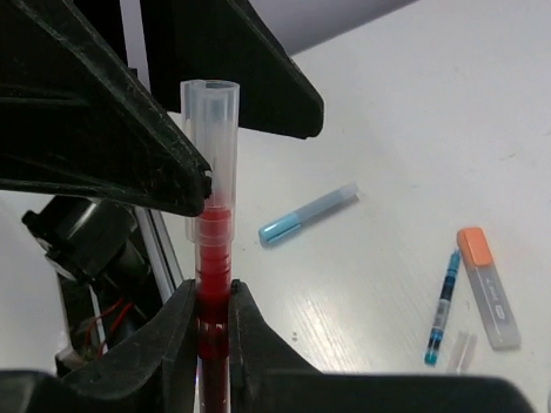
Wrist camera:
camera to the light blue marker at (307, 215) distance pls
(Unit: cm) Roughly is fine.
50 centimeters
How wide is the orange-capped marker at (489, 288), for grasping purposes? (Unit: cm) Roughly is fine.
2 centimeters
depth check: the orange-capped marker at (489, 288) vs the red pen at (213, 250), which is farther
The orange-capped marker
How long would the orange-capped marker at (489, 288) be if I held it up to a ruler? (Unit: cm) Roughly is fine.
12 centimeters
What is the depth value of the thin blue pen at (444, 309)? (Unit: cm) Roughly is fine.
41 centimeters
